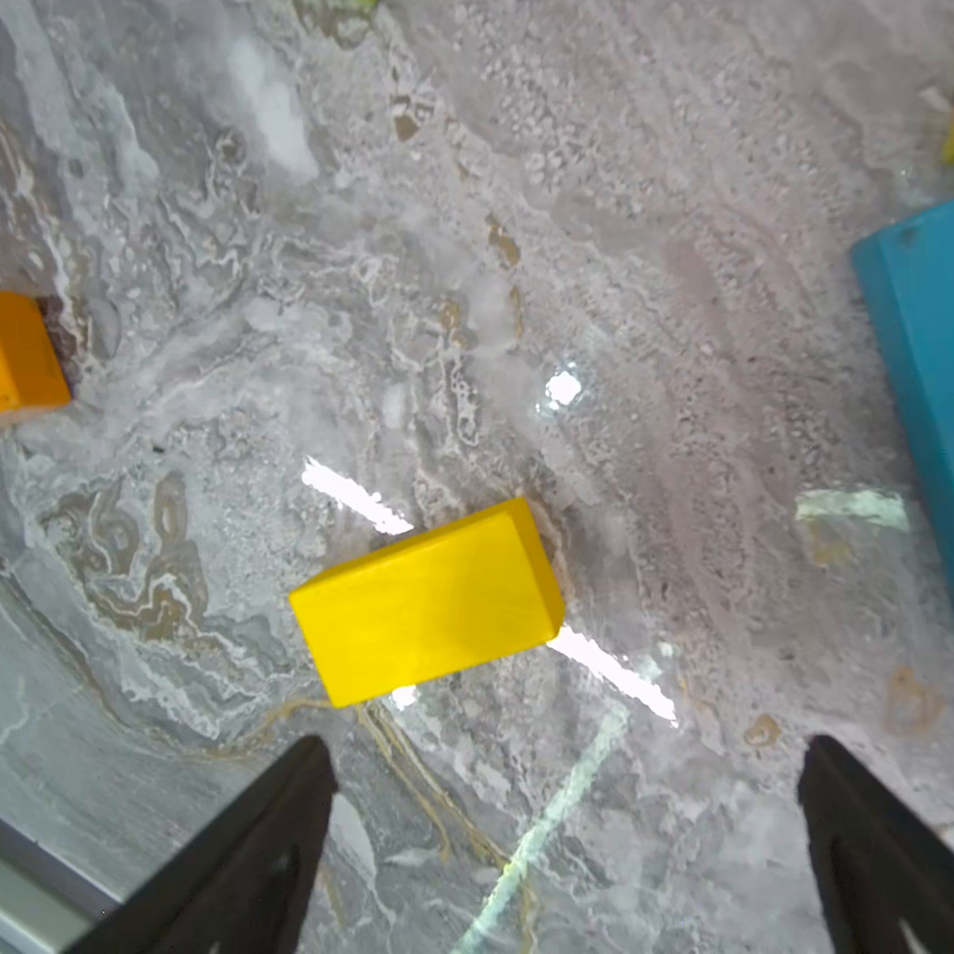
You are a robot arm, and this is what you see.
how far should the hand go to the side and up or down to be in front of the small yellow block at (428, 602)
Reply in plain English.
Answer: Correction is 3.1 cm to the left and 0.3 cm up.
The small yellow block at (428, 602): how far in front of the fingers, along the direction the hand points? Reply in plain English.
Answer: 3.7 cm in the pointing direction.
